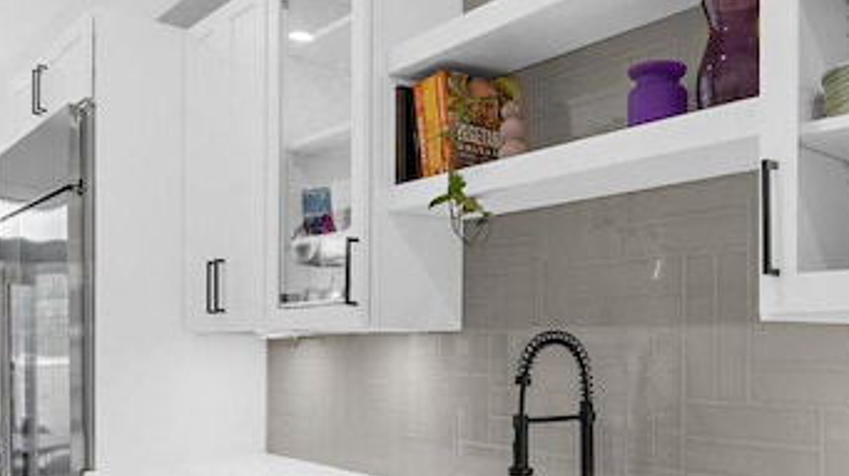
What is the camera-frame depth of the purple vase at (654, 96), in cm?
168.3
